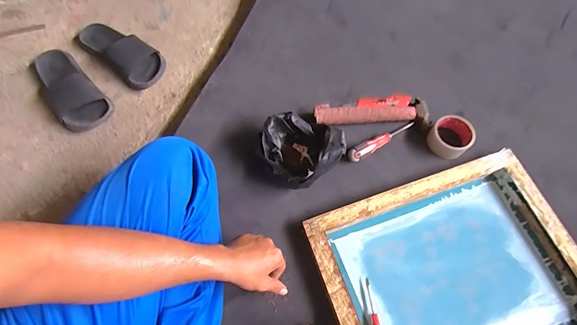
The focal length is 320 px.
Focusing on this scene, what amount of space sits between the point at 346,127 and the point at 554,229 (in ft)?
1.467

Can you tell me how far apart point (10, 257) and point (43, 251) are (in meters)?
0.033

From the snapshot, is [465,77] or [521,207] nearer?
[521,207]

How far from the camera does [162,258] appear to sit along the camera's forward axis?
0.442m

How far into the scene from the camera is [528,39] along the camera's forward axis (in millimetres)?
815

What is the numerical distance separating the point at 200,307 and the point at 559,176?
76.2 centimetres

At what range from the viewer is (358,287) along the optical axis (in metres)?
0.604

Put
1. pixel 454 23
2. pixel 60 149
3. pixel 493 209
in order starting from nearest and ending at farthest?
1. pixel 493 209
2. pixel 60 149
3. pixel 454 23

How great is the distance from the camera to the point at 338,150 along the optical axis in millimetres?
591

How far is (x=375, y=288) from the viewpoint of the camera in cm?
60.2

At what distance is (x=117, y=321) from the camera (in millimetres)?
457

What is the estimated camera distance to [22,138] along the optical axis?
73.1 centimetres

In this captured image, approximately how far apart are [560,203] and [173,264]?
745 mm

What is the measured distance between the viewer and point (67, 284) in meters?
0.366

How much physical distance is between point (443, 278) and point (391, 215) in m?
0.148

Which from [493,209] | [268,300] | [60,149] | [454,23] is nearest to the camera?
[268,300]

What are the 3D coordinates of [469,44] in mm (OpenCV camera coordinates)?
(458, -297, 815)

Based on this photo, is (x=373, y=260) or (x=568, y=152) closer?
(x=373, y=260)

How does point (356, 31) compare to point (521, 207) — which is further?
point (356, 31)

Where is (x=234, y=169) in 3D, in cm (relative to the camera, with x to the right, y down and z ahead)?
(-11.5, 1.4, 68.9)

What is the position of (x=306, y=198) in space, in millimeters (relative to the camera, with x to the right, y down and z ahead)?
(36, 74, 664)

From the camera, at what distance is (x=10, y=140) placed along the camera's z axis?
724 mm

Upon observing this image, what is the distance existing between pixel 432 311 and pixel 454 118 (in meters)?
0.399
